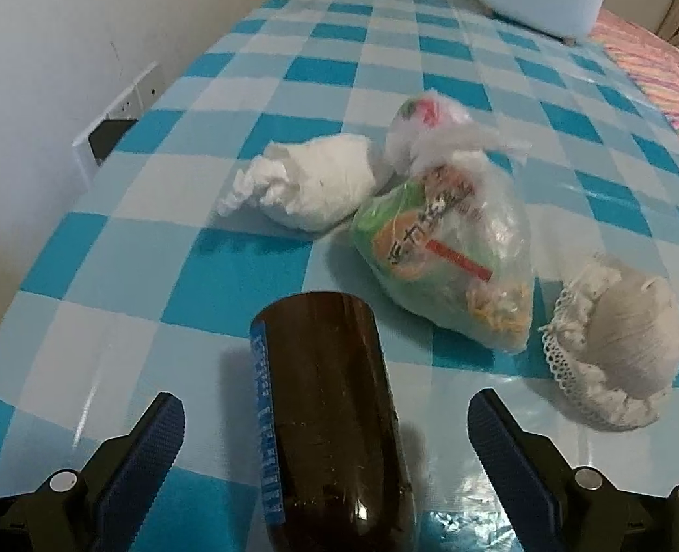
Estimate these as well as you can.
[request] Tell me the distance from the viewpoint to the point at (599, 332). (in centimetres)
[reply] ~13.5 centimetres.
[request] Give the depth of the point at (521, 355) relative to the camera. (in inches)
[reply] ~6.2 inches.
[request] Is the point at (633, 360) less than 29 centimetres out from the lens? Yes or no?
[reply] Yes.
